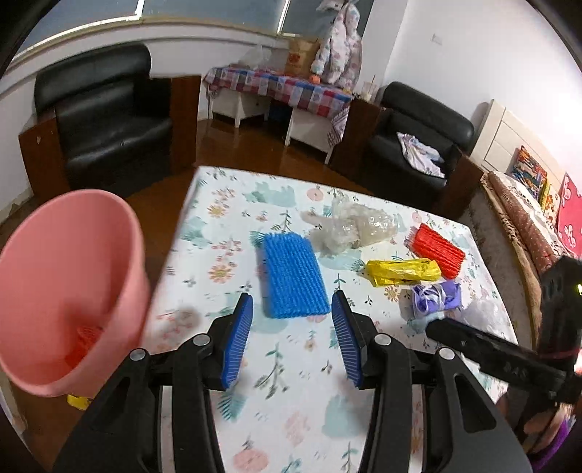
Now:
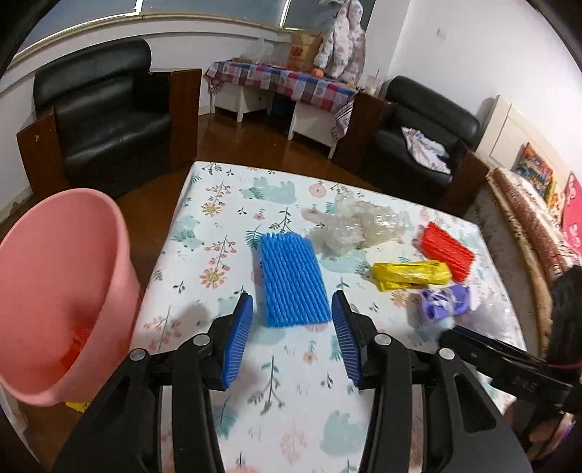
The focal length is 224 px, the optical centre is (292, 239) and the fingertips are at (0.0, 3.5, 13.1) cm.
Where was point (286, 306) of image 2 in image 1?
[288, 298]
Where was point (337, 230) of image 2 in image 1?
[333, 230]
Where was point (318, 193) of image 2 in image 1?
[315, 197]
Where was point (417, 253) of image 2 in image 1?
[409, 252]
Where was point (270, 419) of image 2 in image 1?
[275, 403]
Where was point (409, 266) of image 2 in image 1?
[401, 263]
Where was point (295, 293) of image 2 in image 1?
[297, 287]
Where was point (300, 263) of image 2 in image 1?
[301, 260]
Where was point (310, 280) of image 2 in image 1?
[310, 276]
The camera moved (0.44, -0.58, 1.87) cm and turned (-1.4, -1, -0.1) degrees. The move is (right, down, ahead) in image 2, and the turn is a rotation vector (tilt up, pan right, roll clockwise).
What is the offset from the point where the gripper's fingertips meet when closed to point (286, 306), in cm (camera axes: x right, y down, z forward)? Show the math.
Match in image 1: (288, 298)
Lens distortion: small
With the camera's turn undone = (288, 298) rotated by (1.4, 1, 0.1) degrees = (292, 292)
Parallax in y = 292 - 306 = -14 px
Pixels from centre = 292 - 239 = 53 px
Depth = (focal length * move down - pixels from centre * move ahead) / parallax = (224 * (-0.58) - 53 * 1.87) / (-14) = (-129.92 - 99.11) / (-14) = -229.03 / (-14) = 16.4 cm
Right of the camera = (x - centre x) * depth / focal length = (286 - 292) * 16.4 / 224 = -0.4 cm
Down from the camera = (y - centre y) * depth / focal length = (306 - 239) * 16.4 / 224 = 4.9 cm
Offset = (right, down, depth) - fingertips = (-0.4, 4.9, 16.4) - (0.0, 3.5, 13.1) = (-0.4, 1.4, 3.3) cm
Between the fingers? no
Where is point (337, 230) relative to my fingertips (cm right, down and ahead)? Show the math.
Match in image 1: (333, 230)
Lens distortion: small
With the camera's turn undone = (333, 230) rotated by (1.4, 1, 0.1) degrees = (337, 225)
Parallax in y = 225 - 230 = -5 px, too small to triangulate
Estimated depth ~ 20.9 cm
Right of the camera = (x - centre x) * depth / focal length = (337 - 292) * 20.9 / 224 = 4.2 cm
Down from the camera = (y - centre y) * depth / focal length = (230 - 239) * 20.9 / 224 = -0.8 cm
Offset = (right, down, depth) - fingertips = (4.2, -0.8, 20.9) - (0.0, 3.5, 13.1) = (4.2, -4.3, 7.8) cm
Between the fingers? no
